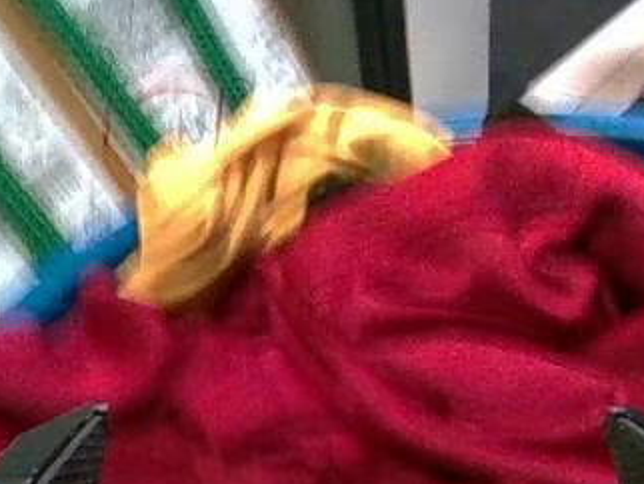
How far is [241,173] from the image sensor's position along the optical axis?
9.89 inches

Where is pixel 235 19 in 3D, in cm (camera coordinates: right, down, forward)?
(-3.5, -8.7, 32.8)

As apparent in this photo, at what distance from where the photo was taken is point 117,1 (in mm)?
295

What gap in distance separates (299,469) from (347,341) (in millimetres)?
35

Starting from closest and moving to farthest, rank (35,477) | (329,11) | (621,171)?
(35,477) < (621,171) < (329,11)

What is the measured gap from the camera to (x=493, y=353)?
7.78 inches

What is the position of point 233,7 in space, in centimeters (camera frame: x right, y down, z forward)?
(-3.5, -9.2, 32.8)

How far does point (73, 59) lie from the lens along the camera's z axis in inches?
11.08

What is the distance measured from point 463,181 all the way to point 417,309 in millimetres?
37

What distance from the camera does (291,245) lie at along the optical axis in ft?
0.802

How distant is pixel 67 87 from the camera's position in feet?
0.913

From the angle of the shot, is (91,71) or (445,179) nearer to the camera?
(445,179)

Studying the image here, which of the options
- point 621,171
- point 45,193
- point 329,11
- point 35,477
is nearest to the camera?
point 35,477

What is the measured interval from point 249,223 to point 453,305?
7.3 cm

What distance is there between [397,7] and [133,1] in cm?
73.2

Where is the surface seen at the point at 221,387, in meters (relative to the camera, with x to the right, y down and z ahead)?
(-0.027, 0.039, 0.216)

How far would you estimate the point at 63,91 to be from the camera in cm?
27.7

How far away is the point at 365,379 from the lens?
0.651 ft

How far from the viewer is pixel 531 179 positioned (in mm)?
215

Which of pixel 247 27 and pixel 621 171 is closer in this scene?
pixel 621 171

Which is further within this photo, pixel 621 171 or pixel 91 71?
pixel 91 71

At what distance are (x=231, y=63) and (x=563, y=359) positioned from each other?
0.186 metres

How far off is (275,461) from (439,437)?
43 mm
